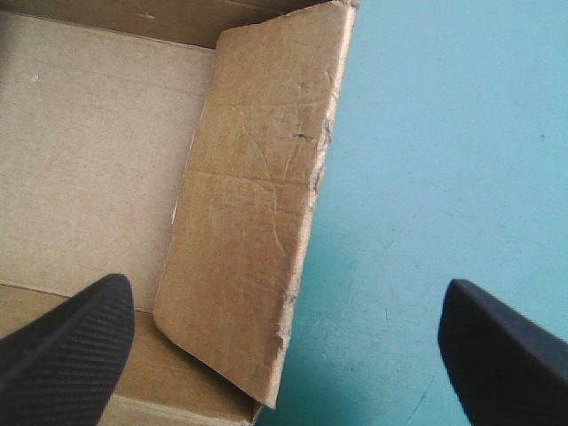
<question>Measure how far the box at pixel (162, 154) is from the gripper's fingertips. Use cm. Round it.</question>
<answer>19 cm</answer>
